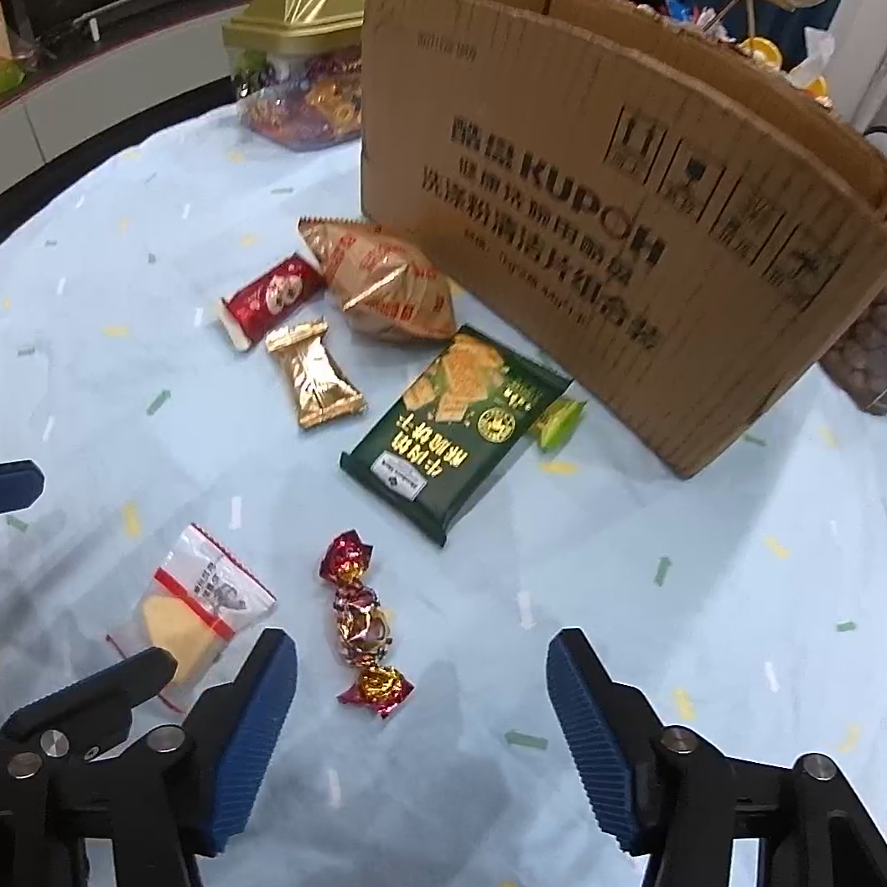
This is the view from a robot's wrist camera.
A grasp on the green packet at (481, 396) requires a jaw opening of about 4.8 centimetres.
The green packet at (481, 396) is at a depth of 20.3 centimetres.
